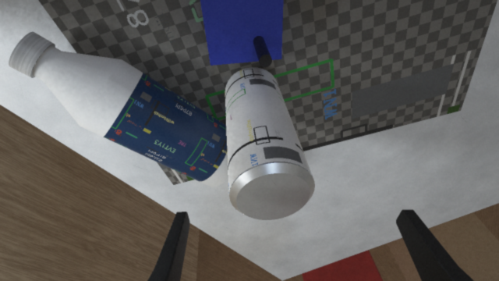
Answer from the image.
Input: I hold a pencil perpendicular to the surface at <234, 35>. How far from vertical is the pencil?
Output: ~0°
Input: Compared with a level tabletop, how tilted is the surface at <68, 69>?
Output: ~51°
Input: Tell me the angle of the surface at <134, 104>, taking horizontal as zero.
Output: ~43°
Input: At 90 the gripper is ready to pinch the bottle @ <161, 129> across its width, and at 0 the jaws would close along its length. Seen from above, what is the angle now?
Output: ~42°
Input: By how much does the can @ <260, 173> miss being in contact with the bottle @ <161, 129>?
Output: ~9 millimeters
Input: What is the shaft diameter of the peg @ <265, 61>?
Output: ~9 millimeters
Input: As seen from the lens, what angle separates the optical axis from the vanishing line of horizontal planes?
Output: ~50°
